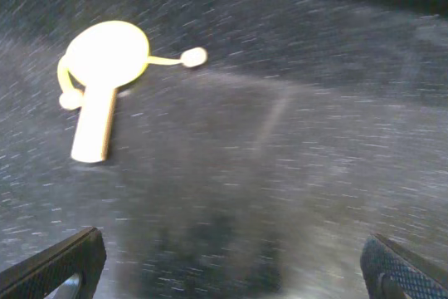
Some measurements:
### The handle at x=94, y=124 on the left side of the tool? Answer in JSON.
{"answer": true}

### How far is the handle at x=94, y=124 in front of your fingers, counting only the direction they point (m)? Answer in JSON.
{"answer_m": 0.07}

